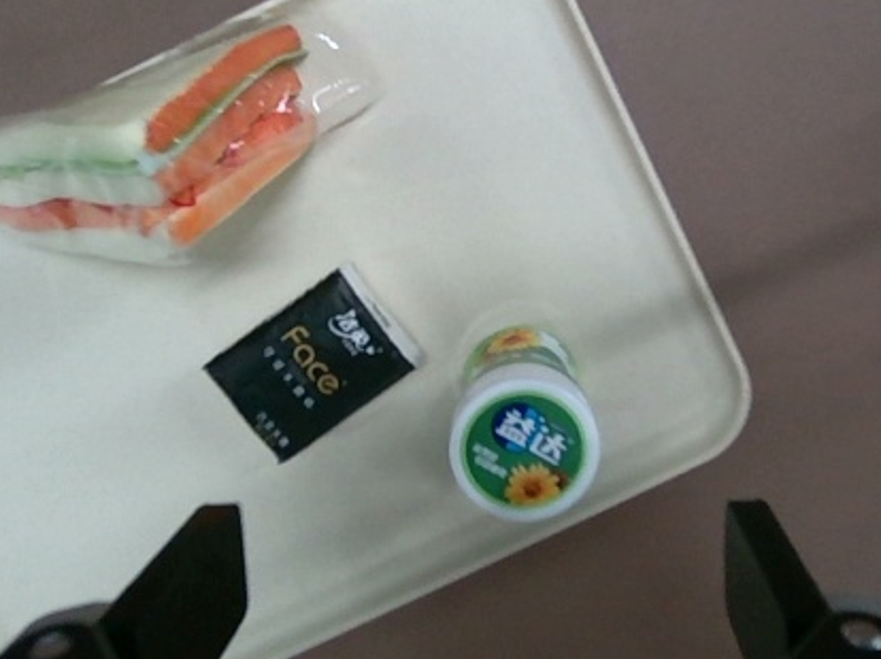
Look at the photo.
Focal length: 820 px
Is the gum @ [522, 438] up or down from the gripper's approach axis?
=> Move the gripper down.
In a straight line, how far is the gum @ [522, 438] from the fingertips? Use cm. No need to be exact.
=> Distance is 14 centimeters.
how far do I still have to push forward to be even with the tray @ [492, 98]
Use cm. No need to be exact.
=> About 22 centimeters.
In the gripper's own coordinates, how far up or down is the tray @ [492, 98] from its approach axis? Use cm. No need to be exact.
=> It's 8 centimeters up in the gripper's frame.
